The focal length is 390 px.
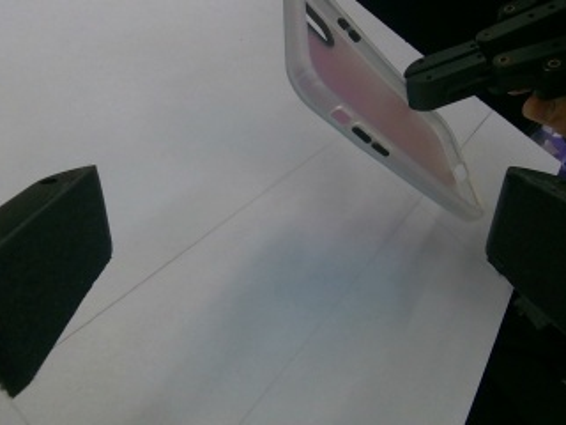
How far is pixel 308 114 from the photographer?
358 millimetres

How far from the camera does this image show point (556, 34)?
0.693ft

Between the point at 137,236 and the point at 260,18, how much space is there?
0.981ft

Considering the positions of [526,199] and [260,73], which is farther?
[260,73]

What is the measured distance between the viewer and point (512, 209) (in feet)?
0.27

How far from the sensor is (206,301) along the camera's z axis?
22.6cm

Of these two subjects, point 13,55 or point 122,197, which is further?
point 13,55

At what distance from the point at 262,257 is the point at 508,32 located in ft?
0.63

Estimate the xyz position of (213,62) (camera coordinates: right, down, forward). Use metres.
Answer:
(-0.064, -0.136, 0.347)

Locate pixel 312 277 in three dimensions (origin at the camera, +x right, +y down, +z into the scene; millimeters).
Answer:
(20, 44, 264)

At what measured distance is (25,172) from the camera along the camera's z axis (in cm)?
22.6

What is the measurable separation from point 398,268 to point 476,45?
16.1 centimetres

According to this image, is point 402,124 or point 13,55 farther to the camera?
point 13,55

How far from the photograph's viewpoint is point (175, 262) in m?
0.23

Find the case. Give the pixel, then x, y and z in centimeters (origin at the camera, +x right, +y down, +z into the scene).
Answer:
(377, 107), at (4.5, -5.0, 18.4)

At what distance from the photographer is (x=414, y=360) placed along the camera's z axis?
259 mm

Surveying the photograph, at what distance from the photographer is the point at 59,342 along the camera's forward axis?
18.6cm

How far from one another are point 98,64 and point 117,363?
225 mm
